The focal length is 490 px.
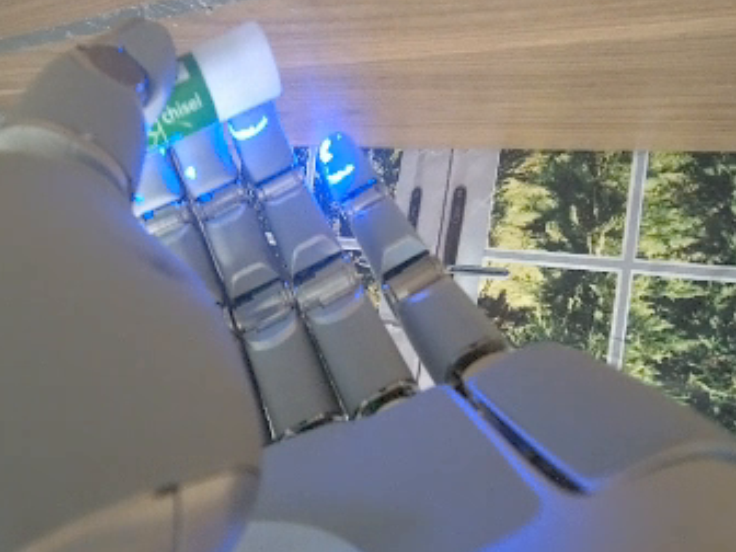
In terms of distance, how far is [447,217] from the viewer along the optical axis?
51.1 centimetres

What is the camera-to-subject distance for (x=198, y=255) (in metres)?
0.127

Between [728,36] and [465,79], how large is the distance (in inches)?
5.78

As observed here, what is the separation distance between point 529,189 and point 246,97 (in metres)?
0.392

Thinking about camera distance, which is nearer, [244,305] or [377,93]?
[244,305]

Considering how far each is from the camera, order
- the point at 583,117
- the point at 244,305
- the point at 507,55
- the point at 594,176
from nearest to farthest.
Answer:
the point at 244,305
the point at 507,55
the point at 583,117
the point at 594,176

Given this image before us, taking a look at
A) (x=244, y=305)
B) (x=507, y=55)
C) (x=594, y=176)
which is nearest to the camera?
(x=244, y=305)

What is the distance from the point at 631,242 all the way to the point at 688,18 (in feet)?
0.632

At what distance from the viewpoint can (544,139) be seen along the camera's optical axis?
18.01 inches

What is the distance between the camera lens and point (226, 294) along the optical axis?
123 mm

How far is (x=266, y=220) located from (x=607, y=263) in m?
0.389

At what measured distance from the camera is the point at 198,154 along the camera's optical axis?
0.441 ft

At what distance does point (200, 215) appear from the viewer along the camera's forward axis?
131 millimetres

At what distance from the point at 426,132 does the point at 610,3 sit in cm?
22.0

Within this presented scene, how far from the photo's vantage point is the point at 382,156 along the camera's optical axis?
552 millimetres

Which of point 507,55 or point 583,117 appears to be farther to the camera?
point 583,117

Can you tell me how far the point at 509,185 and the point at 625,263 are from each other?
11.7cm

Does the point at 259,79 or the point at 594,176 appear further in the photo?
the point at 594,176

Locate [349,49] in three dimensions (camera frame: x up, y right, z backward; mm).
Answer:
(150, -16, -365)

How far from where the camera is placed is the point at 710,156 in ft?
1.427

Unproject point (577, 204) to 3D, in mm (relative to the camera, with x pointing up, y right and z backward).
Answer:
(56, 179, -466)

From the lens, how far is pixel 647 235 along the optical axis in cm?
44.1

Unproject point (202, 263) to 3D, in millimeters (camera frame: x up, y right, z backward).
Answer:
(3, -45, -126)
